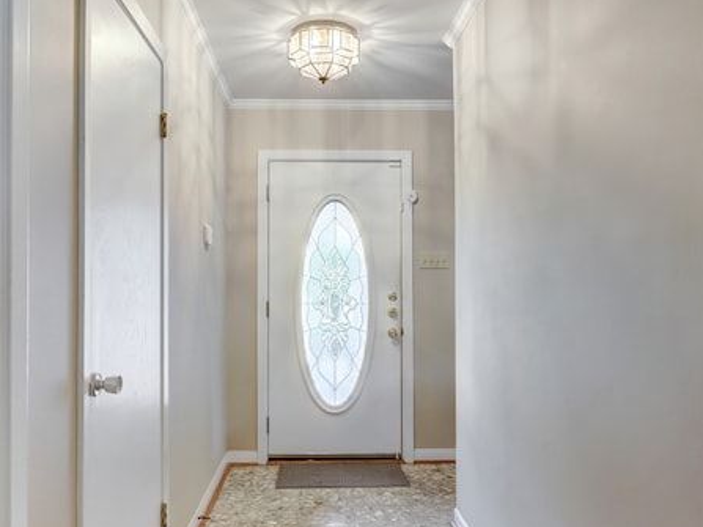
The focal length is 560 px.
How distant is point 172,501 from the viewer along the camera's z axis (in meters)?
2.16

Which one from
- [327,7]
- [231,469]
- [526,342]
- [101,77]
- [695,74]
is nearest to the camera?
[695,74]

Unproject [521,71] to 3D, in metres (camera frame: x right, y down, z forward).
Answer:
(0.55, -0.63, 1.86)

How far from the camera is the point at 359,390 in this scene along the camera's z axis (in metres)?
3.63

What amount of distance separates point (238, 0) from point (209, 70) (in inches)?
27.0

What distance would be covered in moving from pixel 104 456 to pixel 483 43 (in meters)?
2.02

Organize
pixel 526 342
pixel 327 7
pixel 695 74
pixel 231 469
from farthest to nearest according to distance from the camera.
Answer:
1. pixel 231 469
2. pixel 327 7
3. pixel 526 342
4. pixel 695 74

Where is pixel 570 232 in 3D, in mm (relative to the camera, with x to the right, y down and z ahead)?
(576, -82, 1493)

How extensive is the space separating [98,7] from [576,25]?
4.06 feet

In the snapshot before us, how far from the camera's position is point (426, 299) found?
371cm

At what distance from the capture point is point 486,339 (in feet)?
7.24

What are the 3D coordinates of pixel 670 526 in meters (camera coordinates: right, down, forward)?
(0.60, 0.49, 1.05)

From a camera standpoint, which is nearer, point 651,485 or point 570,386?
point 651,485

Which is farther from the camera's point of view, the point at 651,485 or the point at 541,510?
the point at 541,510

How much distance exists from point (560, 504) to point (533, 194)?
0.90 meters

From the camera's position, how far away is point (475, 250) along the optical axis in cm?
238

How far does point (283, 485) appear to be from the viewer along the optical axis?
10.4 ft

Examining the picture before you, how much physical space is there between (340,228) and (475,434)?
1770 mm

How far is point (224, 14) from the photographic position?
8.31ft

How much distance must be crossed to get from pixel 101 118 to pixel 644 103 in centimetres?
130

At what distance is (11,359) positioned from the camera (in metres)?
0.97

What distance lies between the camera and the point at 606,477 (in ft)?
4.20

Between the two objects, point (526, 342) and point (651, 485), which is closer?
point (651, 485)
